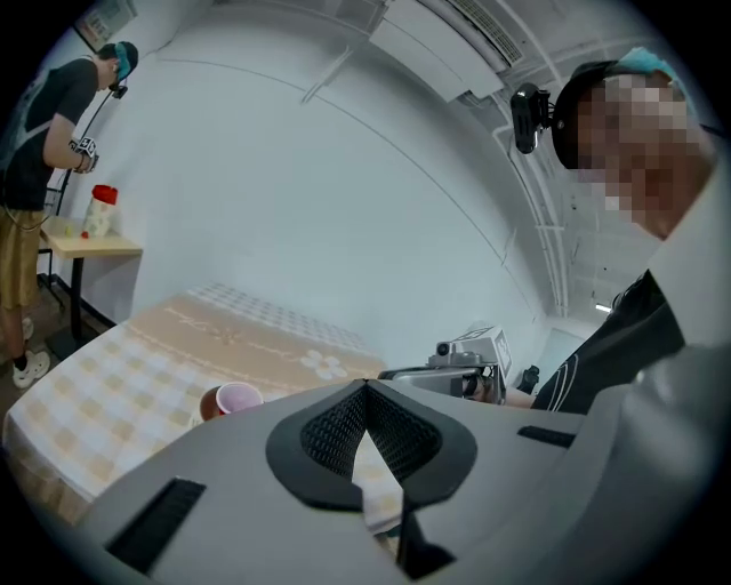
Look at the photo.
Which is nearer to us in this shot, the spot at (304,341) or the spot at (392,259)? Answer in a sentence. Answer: The spot at (304,341) is nearer the lens.
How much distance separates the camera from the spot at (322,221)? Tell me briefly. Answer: Roughly 104.2 centimeters from the viewpoint.
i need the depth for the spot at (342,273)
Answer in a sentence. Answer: The camera is 115.7 centimeters from the spot at (342,273).
